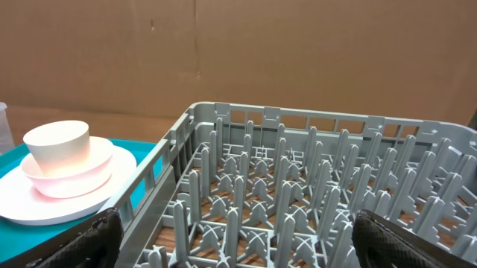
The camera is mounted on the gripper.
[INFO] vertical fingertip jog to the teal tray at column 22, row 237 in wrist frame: Down 165 mm
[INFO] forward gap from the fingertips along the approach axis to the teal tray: 138 mm
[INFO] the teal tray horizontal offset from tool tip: Left 260 mm
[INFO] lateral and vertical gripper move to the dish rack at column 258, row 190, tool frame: Right 33 mm and down 159 mm
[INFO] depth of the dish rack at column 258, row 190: 364 mm
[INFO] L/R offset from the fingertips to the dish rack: Right 33 mm
